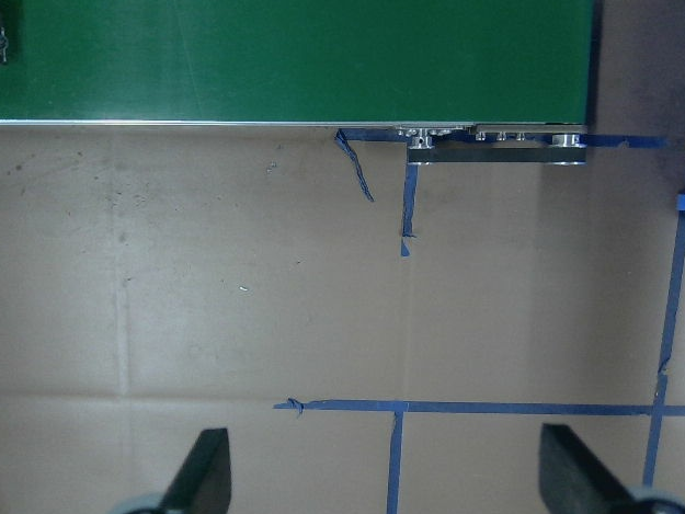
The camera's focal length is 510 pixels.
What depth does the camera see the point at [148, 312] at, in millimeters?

Approx. 448 millimeters.

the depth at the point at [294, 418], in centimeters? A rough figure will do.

Approx. 46 centimeters.

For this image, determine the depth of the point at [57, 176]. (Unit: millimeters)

Approx. 428 millimeters.

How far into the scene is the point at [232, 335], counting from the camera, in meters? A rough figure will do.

Approx. 0.45 meters.

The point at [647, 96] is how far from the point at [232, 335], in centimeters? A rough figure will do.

Approx. 41 centimeters.

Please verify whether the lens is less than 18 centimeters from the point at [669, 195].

No.

